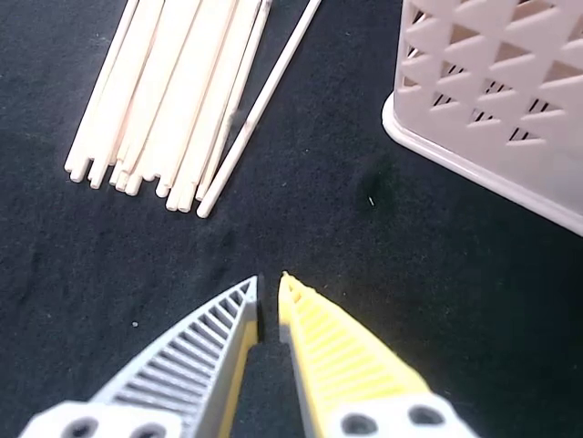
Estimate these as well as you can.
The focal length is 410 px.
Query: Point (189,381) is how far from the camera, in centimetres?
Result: 8.4 centimetres.
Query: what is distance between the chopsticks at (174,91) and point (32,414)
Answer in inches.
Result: 6.3 inches.
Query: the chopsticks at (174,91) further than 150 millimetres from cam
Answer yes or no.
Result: Yes.
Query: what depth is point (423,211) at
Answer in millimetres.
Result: 176 millimetres.
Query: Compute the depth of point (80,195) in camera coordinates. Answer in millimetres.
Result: 203 millimetres.
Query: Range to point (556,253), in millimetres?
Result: 162 millimetres.
